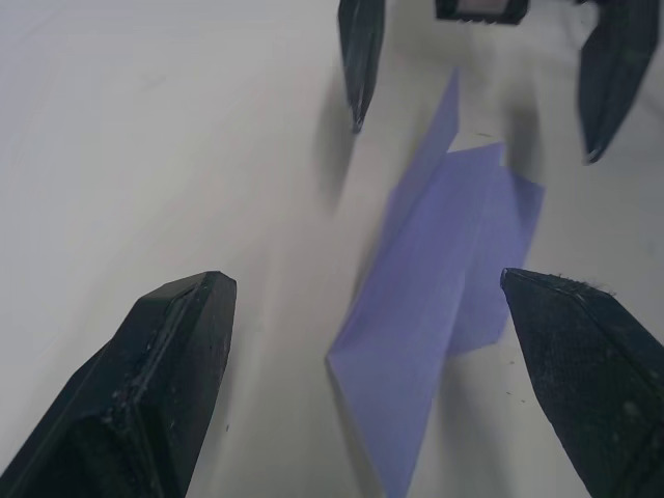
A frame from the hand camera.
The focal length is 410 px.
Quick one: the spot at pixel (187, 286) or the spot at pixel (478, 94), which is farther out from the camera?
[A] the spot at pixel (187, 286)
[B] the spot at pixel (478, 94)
B
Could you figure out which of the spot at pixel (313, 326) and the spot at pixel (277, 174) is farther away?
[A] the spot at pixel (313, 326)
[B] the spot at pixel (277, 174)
B
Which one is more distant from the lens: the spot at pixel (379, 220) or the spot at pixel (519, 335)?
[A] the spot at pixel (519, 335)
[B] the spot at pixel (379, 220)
B
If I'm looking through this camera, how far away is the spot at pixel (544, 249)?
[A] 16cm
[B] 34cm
A
